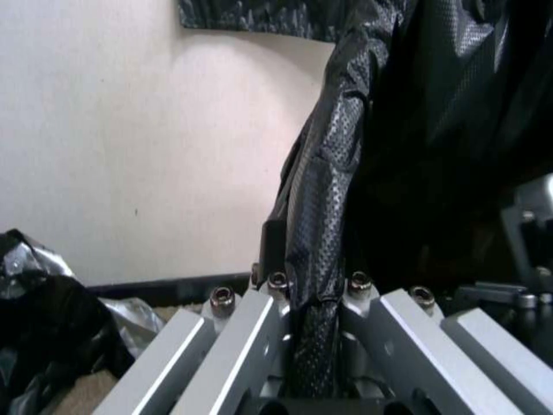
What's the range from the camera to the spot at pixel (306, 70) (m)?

0.428 m.

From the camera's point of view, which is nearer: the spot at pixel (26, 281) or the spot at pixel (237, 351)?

The spot at pixel (237, 351).

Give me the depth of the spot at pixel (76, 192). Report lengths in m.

0.418 m.

